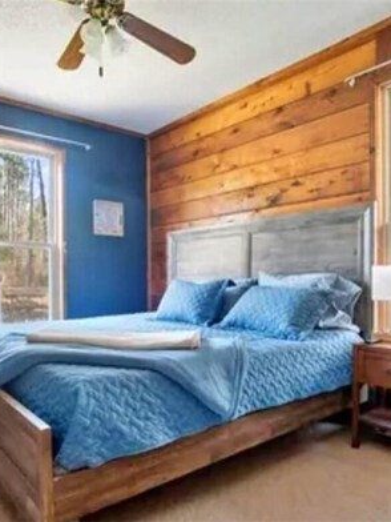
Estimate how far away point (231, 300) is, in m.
3.316
